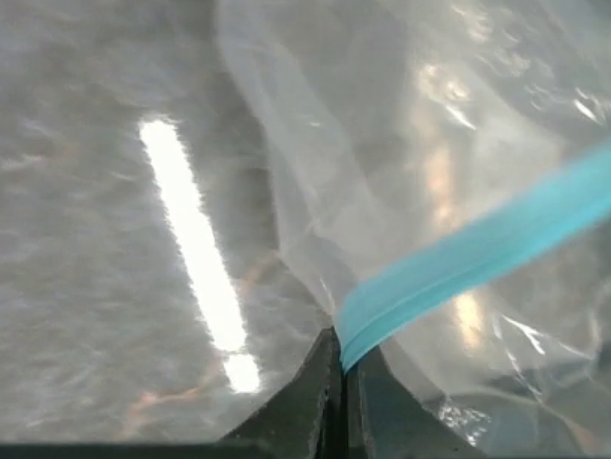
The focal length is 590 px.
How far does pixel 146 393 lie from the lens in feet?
1.263

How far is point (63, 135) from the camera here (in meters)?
0.346

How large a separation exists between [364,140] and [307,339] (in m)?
0.135

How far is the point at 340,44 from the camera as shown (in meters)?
0.348

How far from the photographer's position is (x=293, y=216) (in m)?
0.369

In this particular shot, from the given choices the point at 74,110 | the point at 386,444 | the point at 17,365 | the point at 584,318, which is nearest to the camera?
the point at 386,444

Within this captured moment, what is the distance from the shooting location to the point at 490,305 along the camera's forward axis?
15.66 inches

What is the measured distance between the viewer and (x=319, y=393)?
0.326 ft

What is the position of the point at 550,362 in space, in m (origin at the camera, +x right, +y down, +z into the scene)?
(0.177, 0.096, 0.409)

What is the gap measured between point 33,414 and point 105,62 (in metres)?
0.223

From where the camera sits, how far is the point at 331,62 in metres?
0.350

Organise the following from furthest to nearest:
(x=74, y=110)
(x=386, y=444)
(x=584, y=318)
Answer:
(x=584, y=318) → (x=74, y=110) → (x=386, y=444)

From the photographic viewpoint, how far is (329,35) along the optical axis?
347 millimetres

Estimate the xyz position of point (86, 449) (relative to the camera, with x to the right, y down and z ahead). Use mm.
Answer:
(-13, 13, 34)

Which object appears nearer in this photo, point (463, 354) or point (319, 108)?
point (319, 108)

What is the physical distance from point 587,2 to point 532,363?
0.244 metres

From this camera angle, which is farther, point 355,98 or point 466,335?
point 466,335

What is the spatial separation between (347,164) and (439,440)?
11.29 inches

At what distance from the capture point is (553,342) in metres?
0.406

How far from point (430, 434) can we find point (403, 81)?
0.299 metres

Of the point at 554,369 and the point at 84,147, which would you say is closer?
the point at 84,147

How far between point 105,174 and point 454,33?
22.1cm

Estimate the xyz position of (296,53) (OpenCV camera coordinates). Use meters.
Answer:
(-0.005, -0.102, 0.349)
